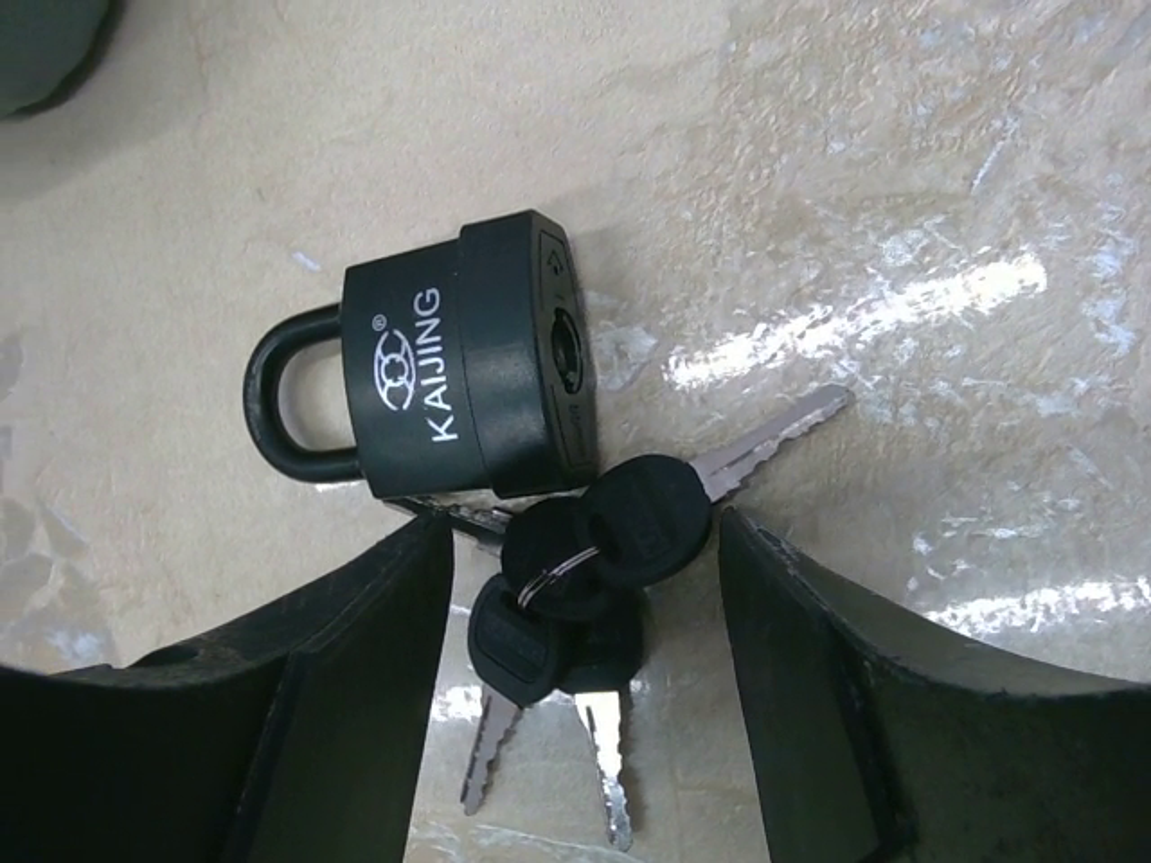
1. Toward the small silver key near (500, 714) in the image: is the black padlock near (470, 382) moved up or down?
down
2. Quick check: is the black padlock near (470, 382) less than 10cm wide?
yes
